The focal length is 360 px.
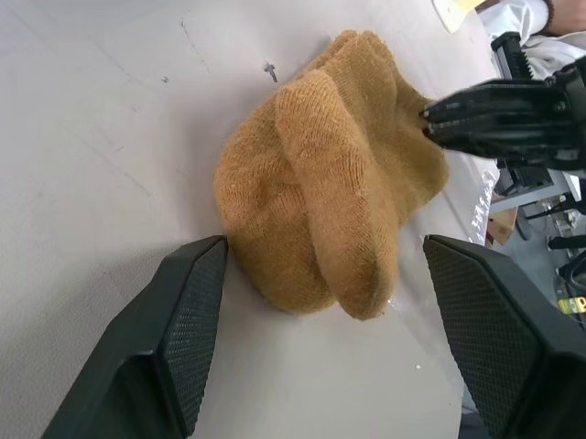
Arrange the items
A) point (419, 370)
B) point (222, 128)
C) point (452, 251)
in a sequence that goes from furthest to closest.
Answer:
point (419, 370) → point (222, 128) → point (452, 251)

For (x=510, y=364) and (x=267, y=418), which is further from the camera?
(x=267, y=418)

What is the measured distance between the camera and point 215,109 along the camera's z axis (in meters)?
0.120

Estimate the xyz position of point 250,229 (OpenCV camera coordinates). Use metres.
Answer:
(-0.012, 0.002, 0.104)

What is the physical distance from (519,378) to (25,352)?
91mm

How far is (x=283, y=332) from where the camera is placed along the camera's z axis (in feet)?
0.369

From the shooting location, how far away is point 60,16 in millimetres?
93

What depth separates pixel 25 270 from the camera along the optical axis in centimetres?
7.3

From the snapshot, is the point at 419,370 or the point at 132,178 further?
the point at 419,370

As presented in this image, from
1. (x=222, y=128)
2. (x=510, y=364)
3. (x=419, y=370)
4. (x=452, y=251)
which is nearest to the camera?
(x=510, y=364)

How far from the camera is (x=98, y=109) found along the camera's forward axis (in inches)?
3.67

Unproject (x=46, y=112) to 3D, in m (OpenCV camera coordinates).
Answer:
(-0.058, -0.025, 0.084)

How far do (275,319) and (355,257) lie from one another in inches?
1.51

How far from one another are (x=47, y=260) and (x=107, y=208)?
0.058 feet

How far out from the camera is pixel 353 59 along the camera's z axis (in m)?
0.155

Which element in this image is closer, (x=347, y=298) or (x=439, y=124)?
(x=347, y=298)

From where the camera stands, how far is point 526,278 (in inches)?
2.77

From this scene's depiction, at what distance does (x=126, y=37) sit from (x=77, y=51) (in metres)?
0.017

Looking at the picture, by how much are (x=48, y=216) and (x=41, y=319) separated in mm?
22

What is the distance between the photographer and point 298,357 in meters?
0.114

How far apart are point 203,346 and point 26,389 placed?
33mm

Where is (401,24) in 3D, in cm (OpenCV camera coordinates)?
(9.3, -16.8, 30.7)

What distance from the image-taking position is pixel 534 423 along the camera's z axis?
2.38 inches
